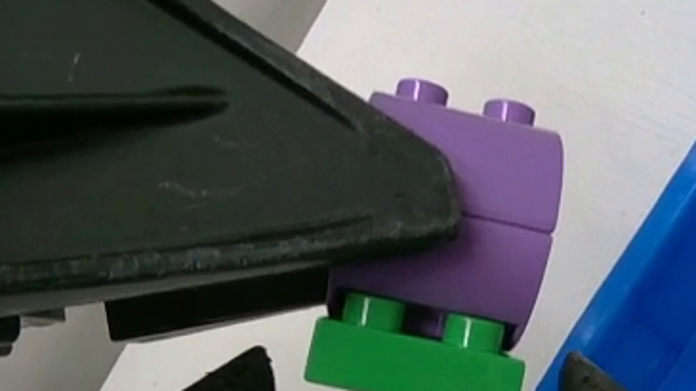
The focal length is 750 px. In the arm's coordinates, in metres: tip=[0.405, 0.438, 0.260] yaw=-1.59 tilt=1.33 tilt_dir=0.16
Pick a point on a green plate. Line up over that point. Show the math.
Green plate: at (416, 367)
Going straight down, the gripper lands at: (413, 369)
Error right in the image ~ 0.024 m
Error up in the image ~ -0.011 m
Image right, in the arm's axes = (cos(yaw), sin(yaw)) = (cos(-1.59), sin(-1.59)) = (-0.019, -1.000)
Image up, in the arm's axes = (-sin(yaw), cos(yaw)) = (1.000, -0.019)
Move = error right * image right + error up * image up = 0.024 * (-0.019, -1.000) + (-0.011) * (1.000, -0.019) = (-0.011, -0.024) m
New position = tip + move = (0.405, 0.438) + (-0.011, -0.024) = (0.394, 0.414) m
Distance to move = sqrt((-0.011)**2 + (-0.024)**2) = 0.026 m
Already lined up (within 0.02 m)? 0.026 >= 0.02, so no
